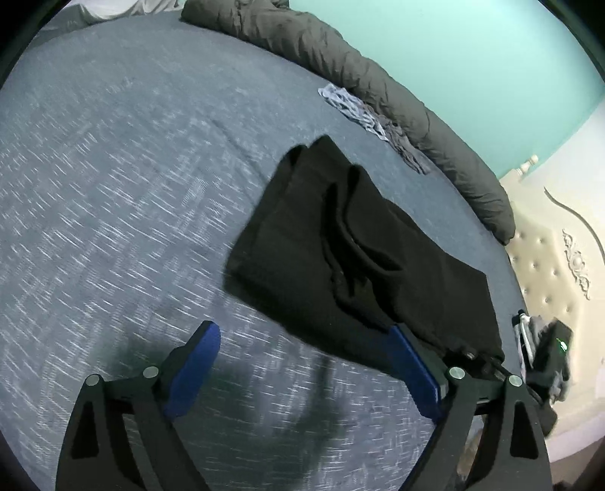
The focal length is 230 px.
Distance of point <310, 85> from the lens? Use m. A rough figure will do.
~0.48 m
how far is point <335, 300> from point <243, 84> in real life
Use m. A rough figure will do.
~0.39 m
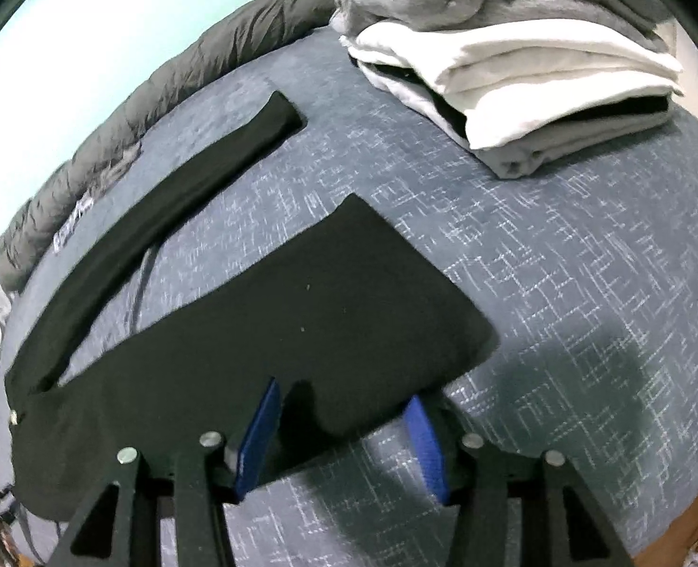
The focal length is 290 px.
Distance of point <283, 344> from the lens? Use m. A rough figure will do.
~0.15 m
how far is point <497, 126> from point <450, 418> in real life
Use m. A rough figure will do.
~0.14 m
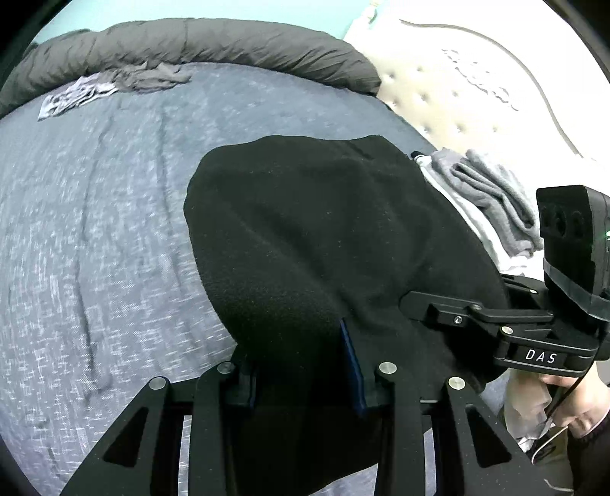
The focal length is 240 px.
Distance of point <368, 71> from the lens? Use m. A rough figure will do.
~0.74 m
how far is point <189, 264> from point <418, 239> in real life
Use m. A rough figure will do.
~0.22 m
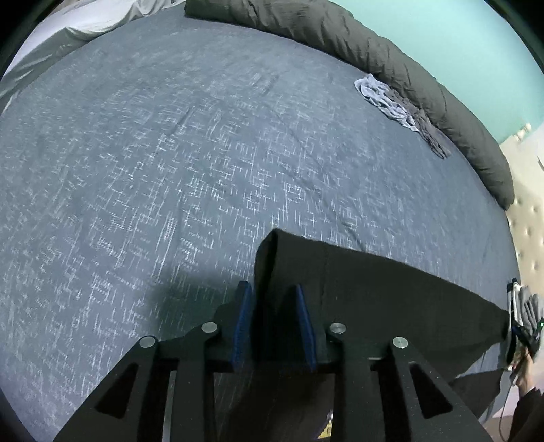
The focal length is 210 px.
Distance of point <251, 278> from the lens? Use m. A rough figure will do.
~0.17 m
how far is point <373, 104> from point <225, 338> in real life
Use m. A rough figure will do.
~0.55 m
